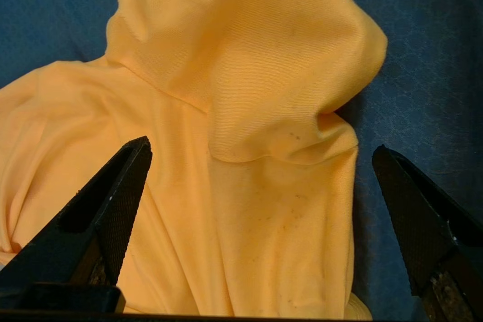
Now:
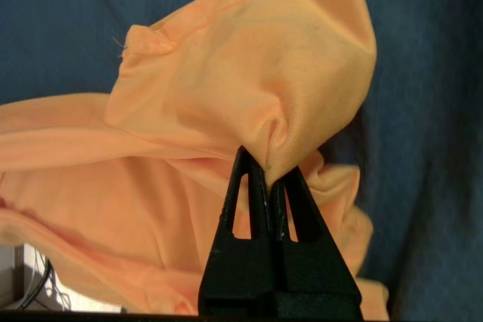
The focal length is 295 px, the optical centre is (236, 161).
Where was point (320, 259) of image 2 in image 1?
on the gripper
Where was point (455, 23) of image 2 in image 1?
[465, 124]
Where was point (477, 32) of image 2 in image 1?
out of view
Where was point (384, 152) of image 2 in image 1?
[388, 243]
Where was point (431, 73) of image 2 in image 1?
[438, 172]
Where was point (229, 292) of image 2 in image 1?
on the gripper
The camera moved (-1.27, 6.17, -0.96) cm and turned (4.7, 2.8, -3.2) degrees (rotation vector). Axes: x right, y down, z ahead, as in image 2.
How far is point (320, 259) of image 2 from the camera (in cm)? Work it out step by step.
Match in image 1: it moves with the camera, so can't triangulate
Depth by eye: about 7.8 cm
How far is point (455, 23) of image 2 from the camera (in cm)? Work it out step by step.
Match in image 1: (465, 124)
Lens distortion: small
Corrected for the turn = (465, 124) rotated by (-4.7, -2.8, 3.2) degrees = (443, 161)
Shift in y = 161 - 23 = 138 px
Pixels from centre = 161 - 161 = 0 px
Depth = (focal length * move down - pixels from centre * move ahead) / shift = (295 * 6.17 - 0 * (-0.96)) / 138 = (1820.15 - 0) / 138 = 1820.15 / 138 = 13.2 cm
